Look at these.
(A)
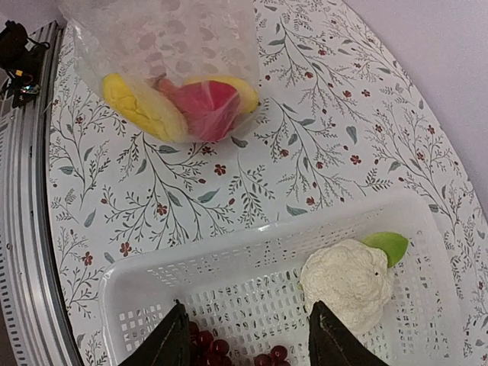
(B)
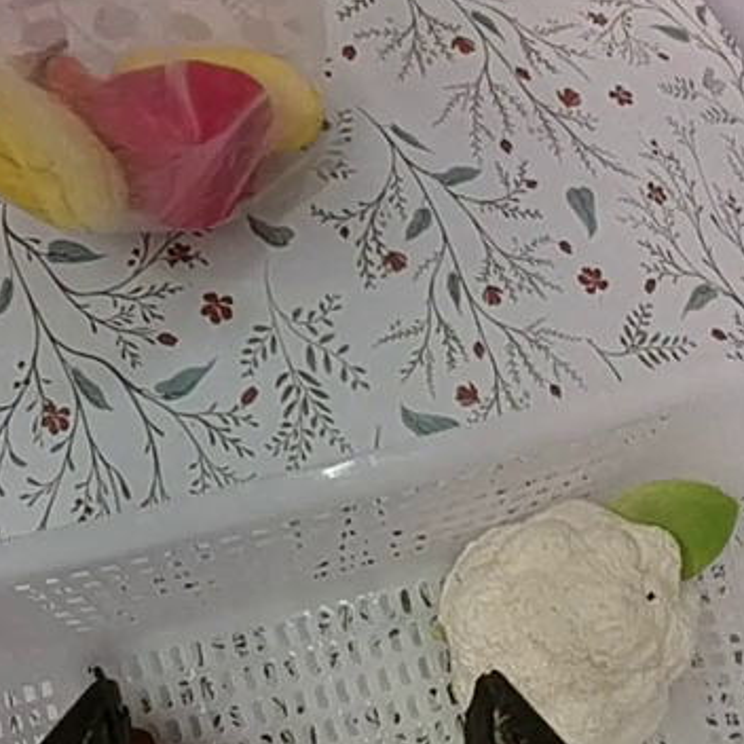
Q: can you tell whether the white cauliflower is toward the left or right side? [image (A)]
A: right
